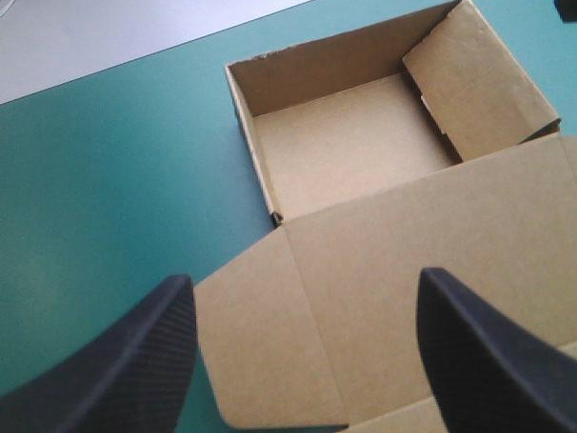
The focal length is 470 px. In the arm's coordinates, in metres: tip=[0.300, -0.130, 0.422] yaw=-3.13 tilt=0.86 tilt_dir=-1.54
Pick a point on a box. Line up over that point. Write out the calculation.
Box: pixel (352, 147)
Going straight down, the gripper lands at: (315, 400)
Gap right in the picture ~ 0.049 m
Gap up in the picture ~ 0.245 m
Picture right, in the arm's axes = (cos(yaw), sin(yaw)) = (cos(-3.13), sin(-3.13)) = (-1.000, -0.012)
Picture up, in the arm's axes = (-sin(yaw), cos(yaw)) = (0.012, -1.000)
Move = gap right * picture right + gap up * picture up = 0.049 * (-1.000, -0.012) + 0.245 * (0.012, -1.000) = (-0.046, -0.246) m
Target = tip + move = (0.300, -0.130) + (-0.046, -0.246) = (0.254, -0.376) m
Length of the move = sqrt((-0.046)**2 + (-0.246)**2) = 0.250 m
Already lined up (within 0.02 m)? 0.250 >= 0.02, so no
